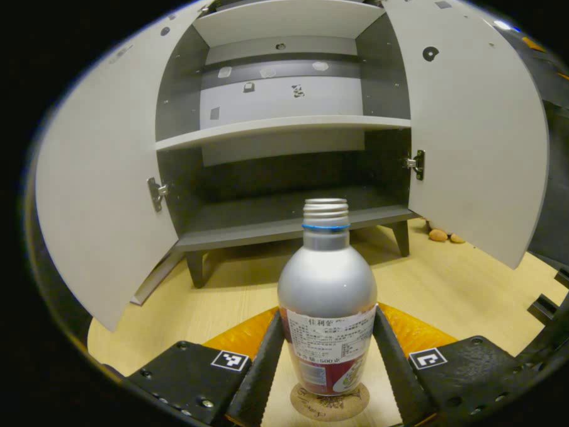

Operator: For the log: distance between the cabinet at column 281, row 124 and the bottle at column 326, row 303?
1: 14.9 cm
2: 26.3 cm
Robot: 2: 26.3 cm
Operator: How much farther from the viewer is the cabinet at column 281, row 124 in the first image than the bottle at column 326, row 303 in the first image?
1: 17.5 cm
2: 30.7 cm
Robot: 1: 17.5 cm
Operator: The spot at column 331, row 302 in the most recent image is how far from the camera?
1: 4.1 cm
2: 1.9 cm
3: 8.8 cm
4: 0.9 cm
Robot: 3: 8.8 cm
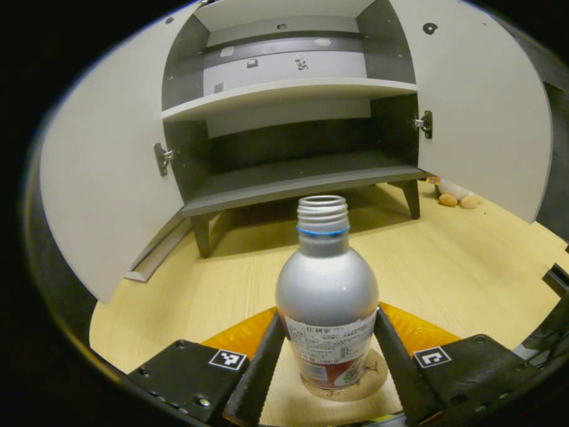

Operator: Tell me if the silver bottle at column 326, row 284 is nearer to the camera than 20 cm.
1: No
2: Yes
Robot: 2: Yes
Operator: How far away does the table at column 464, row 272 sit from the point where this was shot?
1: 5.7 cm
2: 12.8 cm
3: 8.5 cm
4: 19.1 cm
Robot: 4: 19.1 cm
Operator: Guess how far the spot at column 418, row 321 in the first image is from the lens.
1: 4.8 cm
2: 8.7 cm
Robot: 2: 8.7 cm
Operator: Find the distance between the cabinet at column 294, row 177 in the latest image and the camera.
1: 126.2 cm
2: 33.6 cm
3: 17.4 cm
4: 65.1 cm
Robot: 2: 33.6 cm
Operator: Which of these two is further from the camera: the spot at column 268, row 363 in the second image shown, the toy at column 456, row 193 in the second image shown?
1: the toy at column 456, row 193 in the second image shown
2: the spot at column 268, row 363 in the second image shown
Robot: 1: the toy at column 456, row 193 in the second image shown
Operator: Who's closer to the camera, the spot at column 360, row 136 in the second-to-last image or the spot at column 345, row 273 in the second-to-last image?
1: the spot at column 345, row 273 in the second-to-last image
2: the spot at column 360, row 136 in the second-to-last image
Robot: 1: the spot at column 345, row 273 in the second-to-last image
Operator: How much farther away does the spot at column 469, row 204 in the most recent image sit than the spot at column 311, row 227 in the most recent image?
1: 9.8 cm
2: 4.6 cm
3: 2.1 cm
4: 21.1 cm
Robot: 4: 21.1 cm
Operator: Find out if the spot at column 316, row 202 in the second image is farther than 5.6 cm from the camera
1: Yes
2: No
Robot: 1: Yes
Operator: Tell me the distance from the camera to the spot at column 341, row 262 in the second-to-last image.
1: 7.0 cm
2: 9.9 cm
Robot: 2: 9.9 cm
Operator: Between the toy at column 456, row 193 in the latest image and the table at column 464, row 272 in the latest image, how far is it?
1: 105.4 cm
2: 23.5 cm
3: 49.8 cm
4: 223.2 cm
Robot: 2: 23.5 cm
